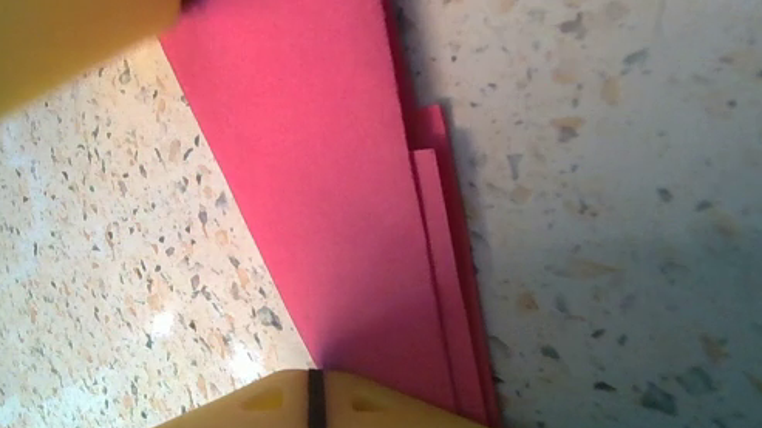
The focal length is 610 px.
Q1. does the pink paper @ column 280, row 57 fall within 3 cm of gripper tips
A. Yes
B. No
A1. B

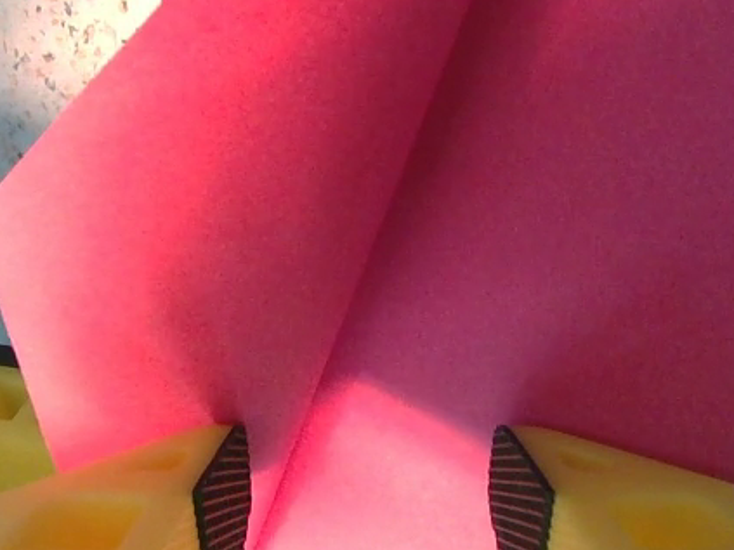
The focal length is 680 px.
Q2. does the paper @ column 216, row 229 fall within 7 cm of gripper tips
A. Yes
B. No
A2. A

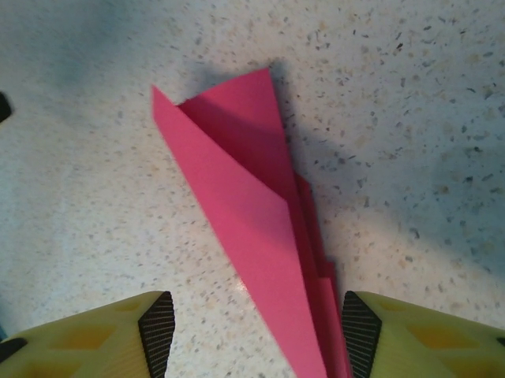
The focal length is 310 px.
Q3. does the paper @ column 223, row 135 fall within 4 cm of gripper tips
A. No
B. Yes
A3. A

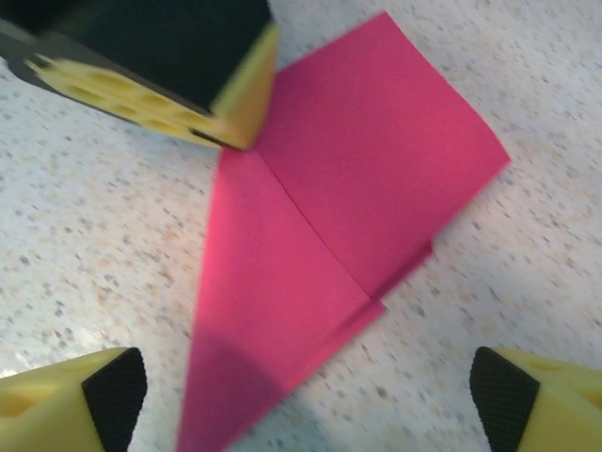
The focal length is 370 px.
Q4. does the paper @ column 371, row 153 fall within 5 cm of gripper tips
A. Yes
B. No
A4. B

